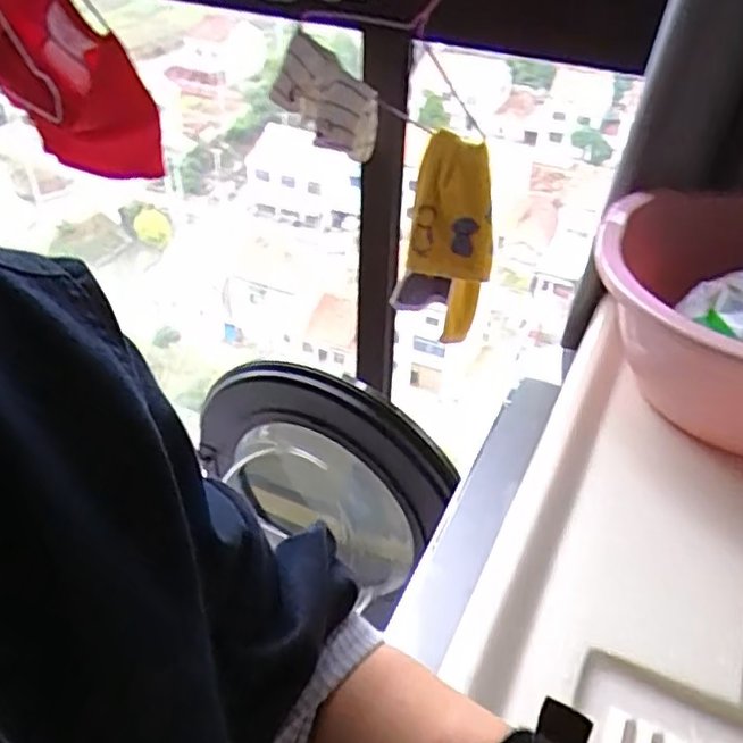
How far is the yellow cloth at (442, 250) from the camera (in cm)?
99.7
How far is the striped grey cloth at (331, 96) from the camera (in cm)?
96.6
